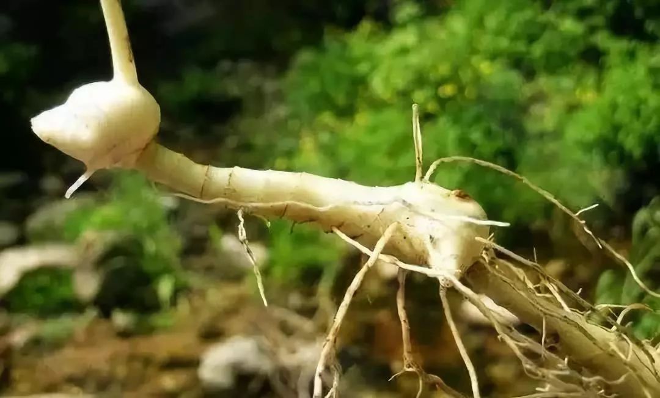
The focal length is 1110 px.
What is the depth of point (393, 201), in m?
1.073
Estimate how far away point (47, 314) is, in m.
1.766
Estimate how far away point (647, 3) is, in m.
1.786
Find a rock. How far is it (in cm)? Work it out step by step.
Location: (233, 362)
Edge pixels: (197, 374), (265, 351)
Size in pixels = √((265 − 197)² + (374 − 351)²) = 72 px
Real size ≈ 10.0 cm
Depth = focal length × real size / size in pixels = 1110 × 10.0 / 72 = 154.2 cm
